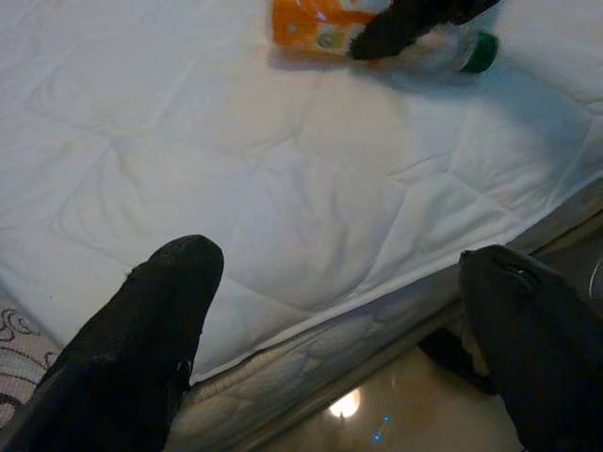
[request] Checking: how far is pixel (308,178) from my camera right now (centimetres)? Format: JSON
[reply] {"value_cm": 29.1}
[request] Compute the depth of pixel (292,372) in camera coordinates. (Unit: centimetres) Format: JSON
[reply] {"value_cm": 33.0}
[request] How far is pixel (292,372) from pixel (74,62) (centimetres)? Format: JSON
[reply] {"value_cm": 34.3}
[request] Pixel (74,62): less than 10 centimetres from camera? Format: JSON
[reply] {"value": false}
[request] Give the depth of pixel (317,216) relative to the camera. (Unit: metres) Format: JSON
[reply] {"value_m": 0.284}
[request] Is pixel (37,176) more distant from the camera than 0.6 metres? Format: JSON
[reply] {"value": false}
